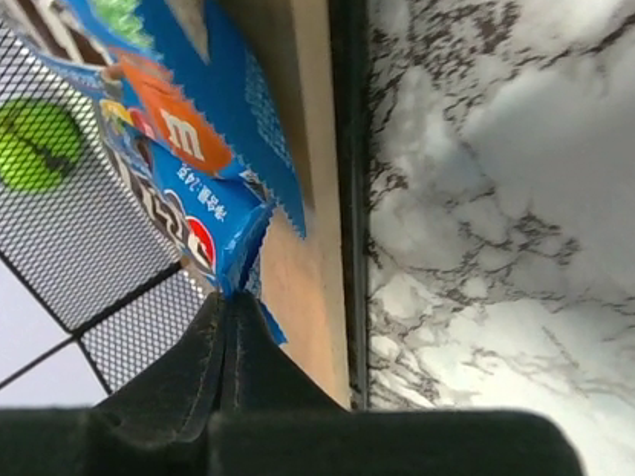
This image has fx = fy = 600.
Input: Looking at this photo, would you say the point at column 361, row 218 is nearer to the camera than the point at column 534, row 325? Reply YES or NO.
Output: NO
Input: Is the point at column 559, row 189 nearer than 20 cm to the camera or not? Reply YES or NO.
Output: YES
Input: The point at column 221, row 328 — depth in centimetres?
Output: 11.5 cm
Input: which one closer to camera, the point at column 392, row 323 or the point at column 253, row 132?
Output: The point at column 253, row 132
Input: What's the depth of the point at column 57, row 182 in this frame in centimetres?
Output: 49.9 cm
